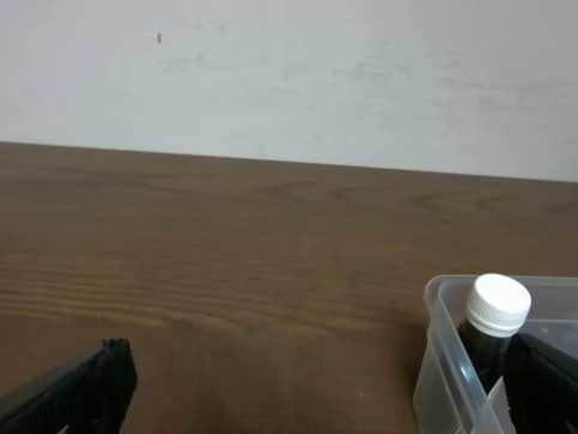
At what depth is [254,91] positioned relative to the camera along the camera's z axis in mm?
566

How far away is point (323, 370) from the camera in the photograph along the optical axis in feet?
0.967

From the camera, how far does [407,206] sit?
1.714 feet

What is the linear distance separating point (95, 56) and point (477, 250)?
561 mm

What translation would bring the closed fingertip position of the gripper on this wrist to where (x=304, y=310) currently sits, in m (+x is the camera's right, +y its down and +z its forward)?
(0.009, 0.049, 0.253)

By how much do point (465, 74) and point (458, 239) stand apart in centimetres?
24.8

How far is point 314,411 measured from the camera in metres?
0.266

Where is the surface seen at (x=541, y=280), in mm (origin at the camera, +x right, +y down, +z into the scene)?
(167, 42, 248)

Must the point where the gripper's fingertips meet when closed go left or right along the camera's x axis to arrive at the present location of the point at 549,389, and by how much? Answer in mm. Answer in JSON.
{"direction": "right", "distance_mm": 44}

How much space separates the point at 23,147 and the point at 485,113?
27.61 inches

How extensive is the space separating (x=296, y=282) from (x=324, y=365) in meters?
0.097

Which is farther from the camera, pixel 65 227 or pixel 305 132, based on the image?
pixel 305 132

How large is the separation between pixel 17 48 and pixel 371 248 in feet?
1.796

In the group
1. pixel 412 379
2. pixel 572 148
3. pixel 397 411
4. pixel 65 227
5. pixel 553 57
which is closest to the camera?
pixel 397 411

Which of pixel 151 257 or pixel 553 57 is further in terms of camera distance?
pixel 553 57

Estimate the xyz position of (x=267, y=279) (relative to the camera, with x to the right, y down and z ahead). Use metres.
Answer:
(-0.020, 0.060, 0.383)

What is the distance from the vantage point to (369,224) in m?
0.478

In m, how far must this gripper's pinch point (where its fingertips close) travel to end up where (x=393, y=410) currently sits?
0.212

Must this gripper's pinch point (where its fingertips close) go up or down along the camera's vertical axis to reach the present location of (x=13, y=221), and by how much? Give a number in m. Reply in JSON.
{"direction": "up", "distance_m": 0.029}

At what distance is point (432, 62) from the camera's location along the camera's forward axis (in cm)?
53.3

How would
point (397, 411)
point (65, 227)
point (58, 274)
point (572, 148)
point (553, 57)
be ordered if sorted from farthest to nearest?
1. point (572, 148)
2. point (553, 57)
3. point (65, 227)
4. point (58, 274)
5. point (397, 411)

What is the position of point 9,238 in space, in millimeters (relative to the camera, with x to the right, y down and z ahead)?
(-291, 22, 420)

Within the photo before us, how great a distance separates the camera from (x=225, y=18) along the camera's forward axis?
20.47 inches

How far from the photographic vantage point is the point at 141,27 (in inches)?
20.88

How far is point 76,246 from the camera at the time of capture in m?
0.413

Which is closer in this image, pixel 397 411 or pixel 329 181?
pixel 397 411

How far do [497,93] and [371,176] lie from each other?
218mm
